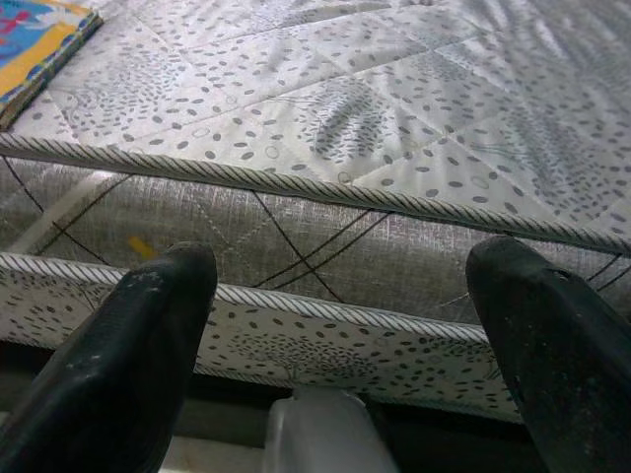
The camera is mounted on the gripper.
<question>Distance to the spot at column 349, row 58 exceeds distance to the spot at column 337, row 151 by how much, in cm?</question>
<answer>Around 8.4 cm, I think.</answer>
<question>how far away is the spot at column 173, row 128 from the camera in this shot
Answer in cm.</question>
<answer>Roughly 24.8 cm.</answer>
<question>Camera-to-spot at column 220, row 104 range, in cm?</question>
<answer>Around 27.0 cm.</answer>
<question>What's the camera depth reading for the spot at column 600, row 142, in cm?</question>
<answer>Somewhere near 28.2 cm.</answer>
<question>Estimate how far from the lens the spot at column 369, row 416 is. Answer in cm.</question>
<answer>25.2 cm from the camera.</answer>
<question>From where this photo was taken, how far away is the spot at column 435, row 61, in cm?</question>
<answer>I'd estimate 34.0 cm.</answer>
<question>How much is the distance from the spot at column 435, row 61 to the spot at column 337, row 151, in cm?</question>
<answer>I get 16.0 cm.</answer>
